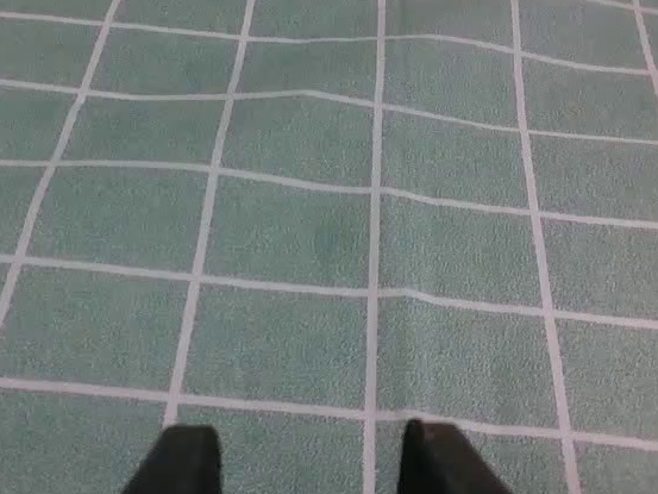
Of the spot at column 259, row 402 and the spot at column 214, row 19, which lies nearer to the camera? The spot at column 259, row 402
From where this photo was taken, how far away is the spot at column 602, row 80? Roughly is fine. Don't use digits. Thirty-one centimetres
Depth ordering question: the spot at column 135, row 10 in front of the spot at column 232, row 263 relative to the camera? Answer yes or no. No
Could you estimate how far the spot at column 620, row 468 is from the camera? Roughly is fine. Don't use digits. Twenty-two centimetres
From this vantage point, how far off is the spot at column 73, row 306? Roughly is fine. Don't use digits. Twenty-three centimetres
